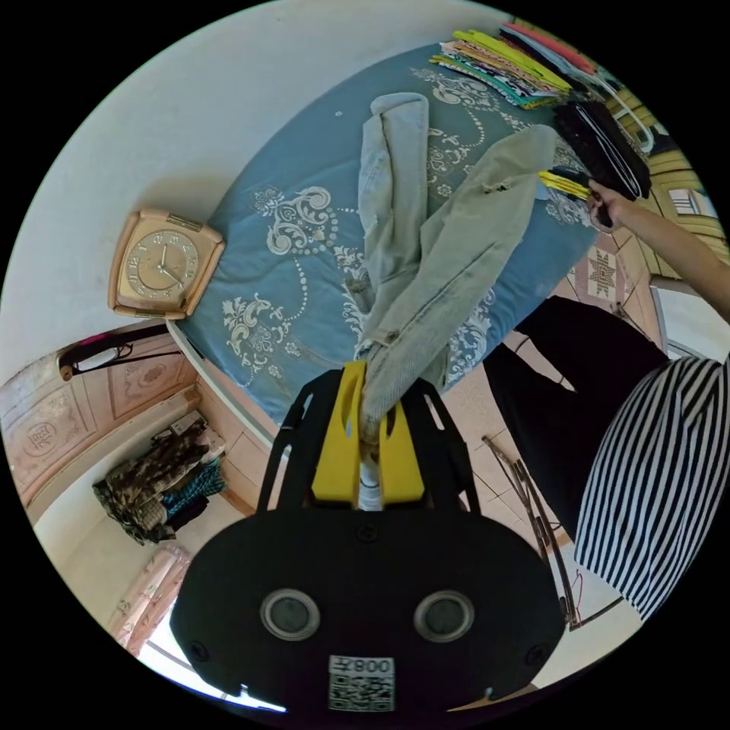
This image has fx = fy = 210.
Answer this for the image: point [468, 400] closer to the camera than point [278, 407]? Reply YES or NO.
NO.
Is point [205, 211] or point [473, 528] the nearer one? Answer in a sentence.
Comparing point [205, 211] and point [473, 528], the smaller distance from the camera belongs to point [473, 528].
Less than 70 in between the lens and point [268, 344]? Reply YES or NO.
YES.
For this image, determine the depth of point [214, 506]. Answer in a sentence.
The photo places point [214, 506] at a depth of 81.9 in.
